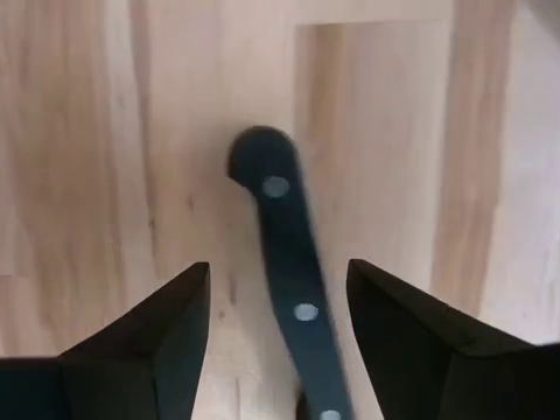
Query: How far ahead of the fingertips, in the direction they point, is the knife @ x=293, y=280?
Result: I'd say 0.008m.
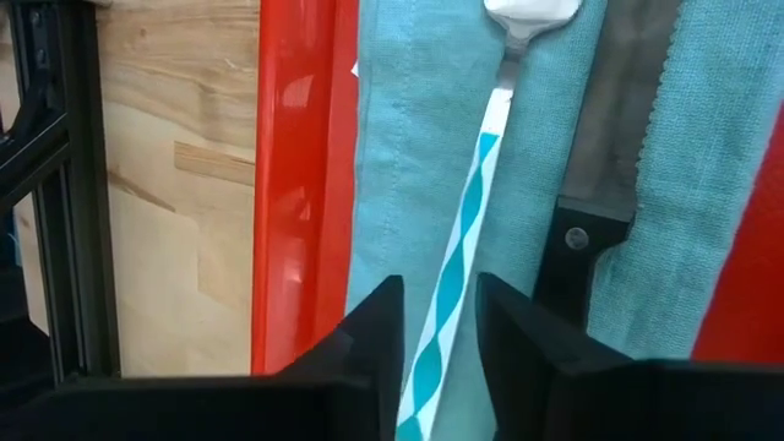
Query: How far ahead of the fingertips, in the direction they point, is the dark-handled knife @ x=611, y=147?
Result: I'd say 0.012m.
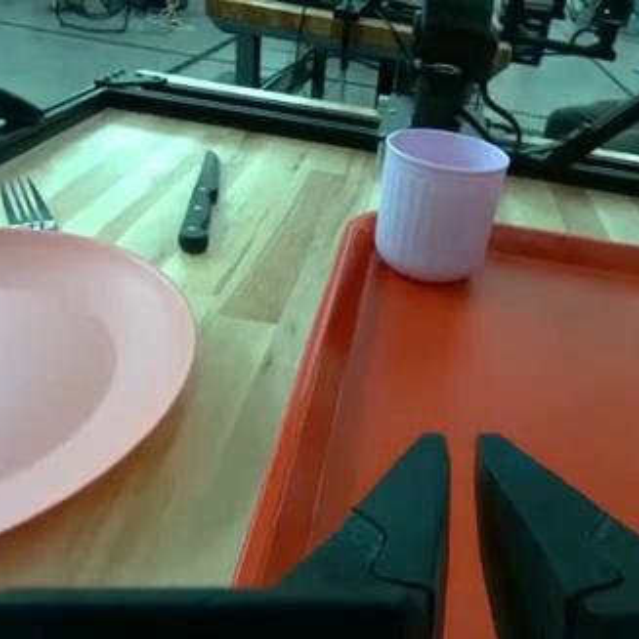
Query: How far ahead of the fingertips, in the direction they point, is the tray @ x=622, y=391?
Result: I'd say 0.266m.
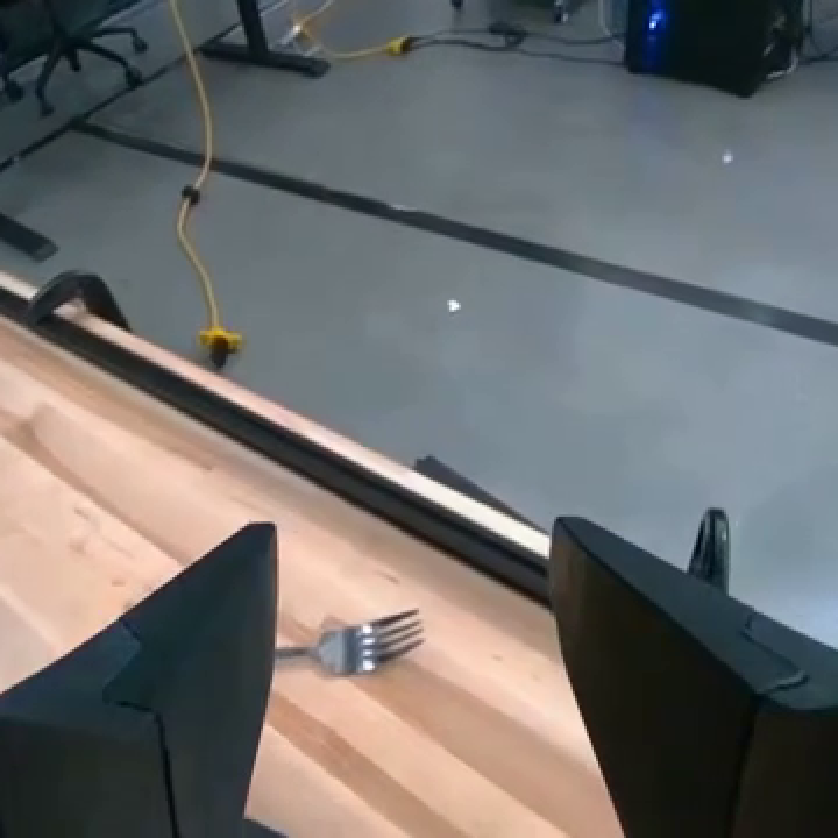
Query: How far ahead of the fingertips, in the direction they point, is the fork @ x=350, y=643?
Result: I'd say 0.264m.
